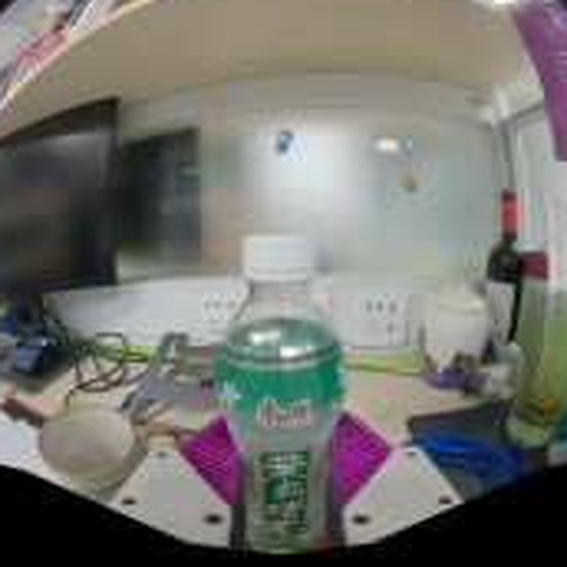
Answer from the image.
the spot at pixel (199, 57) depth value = 0.284 meters
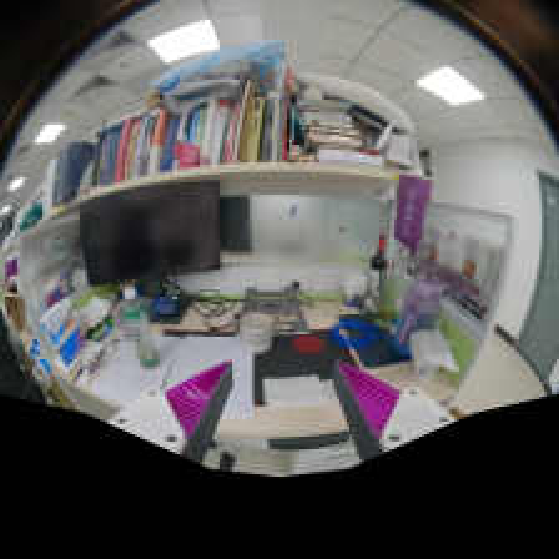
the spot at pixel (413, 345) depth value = 0.448 meters
